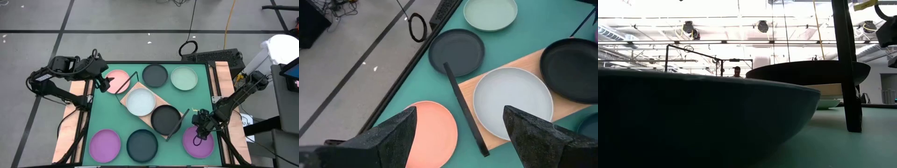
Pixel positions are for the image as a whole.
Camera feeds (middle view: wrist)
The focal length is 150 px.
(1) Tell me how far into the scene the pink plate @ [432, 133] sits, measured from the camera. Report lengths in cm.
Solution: 43.4 cm
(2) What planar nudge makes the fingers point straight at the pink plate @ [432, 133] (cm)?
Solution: Left by 6.1 cm, then down by 22.3 cm
